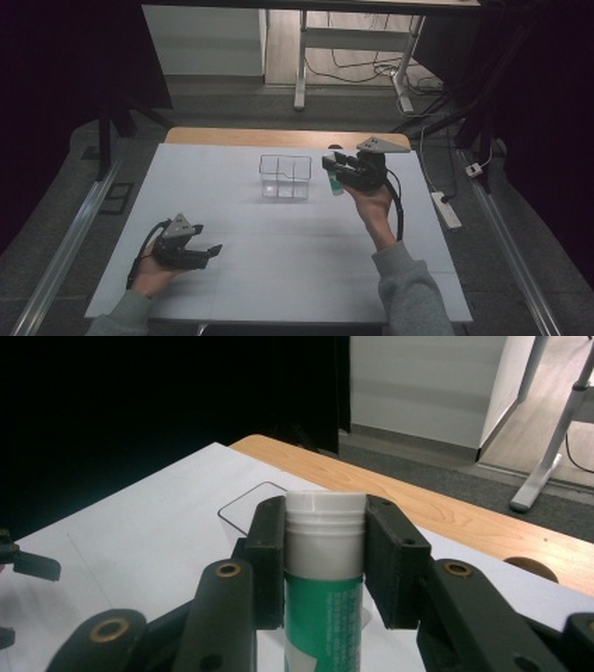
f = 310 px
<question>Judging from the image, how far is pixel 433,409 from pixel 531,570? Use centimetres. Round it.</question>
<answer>145</answer>
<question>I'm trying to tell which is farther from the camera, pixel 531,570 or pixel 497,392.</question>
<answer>pixel 497,392</answer>
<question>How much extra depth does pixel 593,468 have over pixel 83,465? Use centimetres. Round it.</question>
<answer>52</answer>
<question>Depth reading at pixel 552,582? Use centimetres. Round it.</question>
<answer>30</answer>
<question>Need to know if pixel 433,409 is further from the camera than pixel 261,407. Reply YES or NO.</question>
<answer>YES.</answer>
